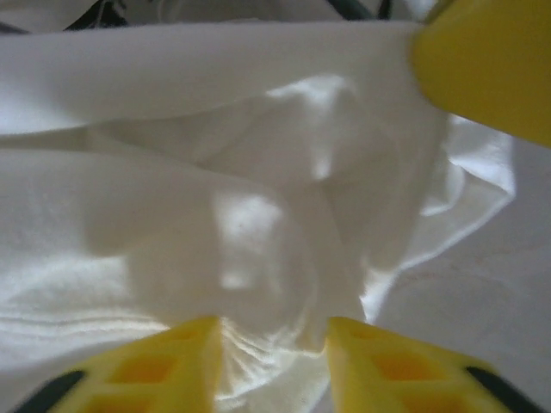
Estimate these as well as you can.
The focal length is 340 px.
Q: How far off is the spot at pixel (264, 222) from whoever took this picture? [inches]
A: Close to 3.8 in.
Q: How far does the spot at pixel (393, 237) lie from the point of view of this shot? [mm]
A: Its depth is about 130 mm.
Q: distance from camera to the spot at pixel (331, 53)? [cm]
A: About 9.1 cm from the camera.
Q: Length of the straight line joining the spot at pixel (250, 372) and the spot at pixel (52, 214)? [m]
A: About 0.069 m apart.
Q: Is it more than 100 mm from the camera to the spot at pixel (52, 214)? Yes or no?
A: No.
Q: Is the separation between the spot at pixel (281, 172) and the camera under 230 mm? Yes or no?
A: Yes.
